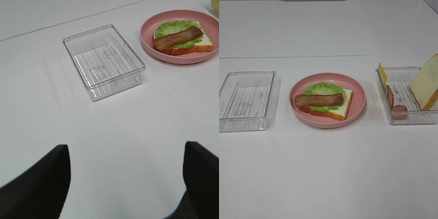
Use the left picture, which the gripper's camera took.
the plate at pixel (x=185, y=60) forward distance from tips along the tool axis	41 cm
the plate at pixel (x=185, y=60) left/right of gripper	right
